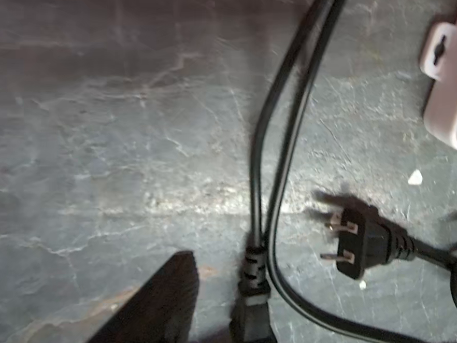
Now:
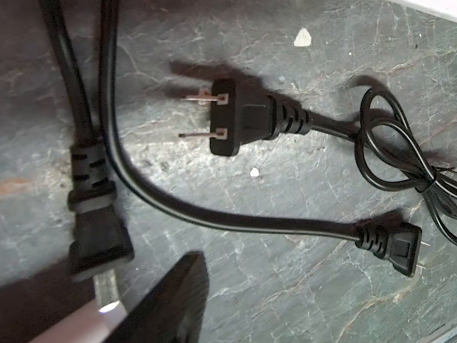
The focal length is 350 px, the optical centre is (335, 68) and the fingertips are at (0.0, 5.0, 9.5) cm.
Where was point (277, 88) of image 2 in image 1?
[390, 217]
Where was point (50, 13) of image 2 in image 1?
[253, 156]
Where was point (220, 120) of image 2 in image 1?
[349, 246]
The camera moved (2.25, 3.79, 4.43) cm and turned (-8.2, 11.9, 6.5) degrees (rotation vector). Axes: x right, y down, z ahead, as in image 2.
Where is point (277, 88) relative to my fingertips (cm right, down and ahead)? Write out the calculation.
In image 1: (390, 217)
Lens distortion: small, but non-square pixels can throw off triangulation
Estimated depth ≈ 16.0 cm
Right of the camera = (x - centre x) * depth / focal length = (277 - 335) * 16.0 / 350 = -2.7 cm
Down from the camera = (y - centre y) * depth / focal length = (88 - 68) * 16.0 / 350 = 0.9 cm
Offset = (right, down, depth) - fingertips = (-2.7, 0.9, 16.0) - (0.0, 5.0, 9.5) = (-2.7, -4.1, 6.5) cm
Would closing now pinch that exact spot? no
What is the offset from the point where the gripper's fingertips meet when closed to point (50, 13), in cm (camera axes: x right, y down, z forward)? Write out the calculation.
In image 1: (253, 156)
Lens distortion: small
Without the rotation = (253, 156) rotated by (8.2, -11.9, -6.5) degrees = (183, 122)
Shift in x = 183 - 50 = 133 px
Pixels from centre = 183 - 335 = -152 px
Depth = (focal length * move right - pixels from centre * move ahead) / shift = (350 * 2.25 - (-152) * 4.43) / 133 = (787.5 - (-673.36)) / 133 = 1460.86 / 133 = 11.0 cm
Right of the camera = (x - centre x) * depth / focal length = (50 - 335) * 11.0 / 350 = -9.0 cm
Down from the camera = (y - centre y) * depth / focal length = (13 - 68) * 11.0 / 350 = -1.7 cm
Offset = (right, down, depth) - fingertips = (-9.0, -1.7, 11.0) - (0.0, 5.0, 9.5) = (-9.0, -6.7, 1.5) cm
Would closing now pinch that exact spot? no
